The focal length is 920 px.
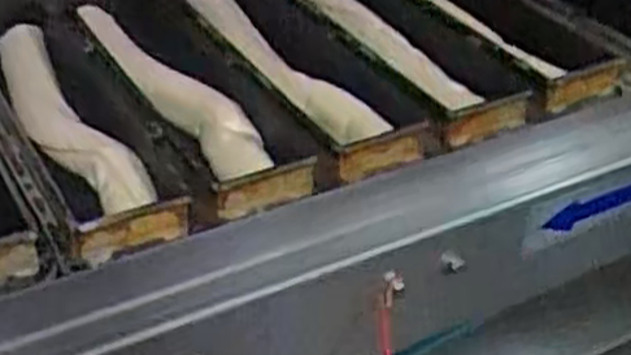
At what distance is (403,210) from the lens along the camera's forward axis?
832 millimetres

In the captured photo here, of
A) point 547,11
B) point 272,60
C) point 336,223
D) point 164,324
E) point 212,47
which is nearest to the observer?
point 164,324

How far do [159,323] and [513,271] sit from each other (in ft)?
1.252

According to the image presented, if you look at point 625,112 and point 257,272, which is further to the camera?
point 625,112

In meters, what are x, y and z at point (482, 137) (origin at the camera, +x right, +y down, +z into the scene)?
(0.160, -0.039, 0.895)

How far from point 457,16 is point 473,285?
387 mm

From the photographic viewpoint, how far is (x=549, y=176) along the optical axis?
2.966 feet

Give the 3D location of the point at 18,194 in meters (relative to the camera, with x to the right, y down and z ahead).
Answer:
(-0.257, 0.015, 0.789)

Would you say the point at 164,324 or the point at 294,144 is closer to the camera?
the point at 164,324

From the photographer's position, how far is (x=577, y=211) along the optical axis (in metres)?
0.928

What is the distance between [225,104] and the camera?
925mm

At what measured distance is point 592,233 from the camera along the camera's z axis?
0.957 meters

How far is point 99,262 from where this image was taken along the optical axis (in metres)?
0.702

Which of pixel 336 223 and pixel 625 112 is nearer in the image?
pixel 336 223

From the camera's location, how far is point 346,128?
84.1cm

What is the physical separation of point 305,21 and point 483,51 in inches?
9.05

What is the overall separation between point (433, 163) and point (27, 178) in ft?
1.189

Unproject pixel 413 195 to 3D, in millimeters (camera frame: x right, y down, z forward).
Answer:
(88, 16, 839)

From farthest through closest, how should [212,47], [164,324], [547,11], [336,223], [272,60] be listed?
[547,11]
[272,60]
[212,47]
[336,223]
[164,324]

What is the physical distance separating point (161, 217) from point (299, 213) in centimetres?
13.1

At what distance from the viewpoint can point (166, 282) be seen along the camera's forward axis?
72.9cm

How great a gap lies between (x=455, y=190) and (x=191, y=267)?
264mm

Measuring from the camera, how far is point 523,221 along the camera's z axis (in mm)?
896
